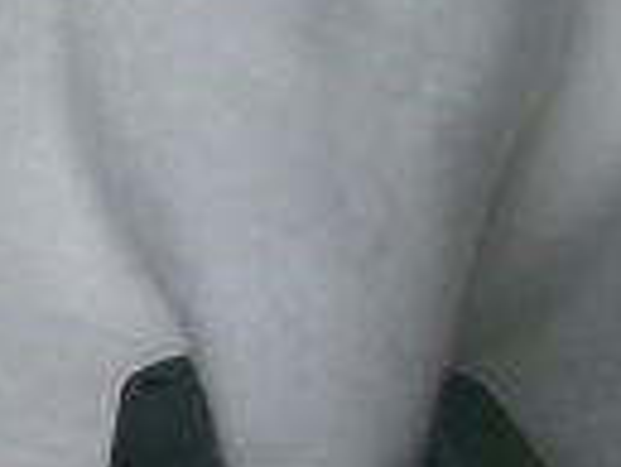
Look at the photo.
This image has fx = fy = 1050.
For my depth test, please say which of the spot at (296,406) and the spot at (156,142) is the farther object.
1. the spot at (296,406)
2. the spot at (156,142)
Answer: 2.
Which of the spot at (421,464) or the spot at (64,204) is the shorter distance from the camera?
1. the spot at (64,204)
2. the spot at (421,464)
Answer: 2.
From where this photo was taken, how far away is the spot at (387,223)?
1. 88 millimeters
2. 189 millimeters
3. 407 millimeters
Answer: 1.
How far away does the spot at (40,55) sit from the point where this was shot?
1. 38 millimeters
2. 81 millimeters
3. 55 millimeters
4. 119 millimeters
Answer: 4.
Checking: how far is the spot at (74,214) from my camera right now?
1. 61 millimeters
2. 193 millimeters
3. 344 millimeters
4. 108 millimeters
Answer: 4.
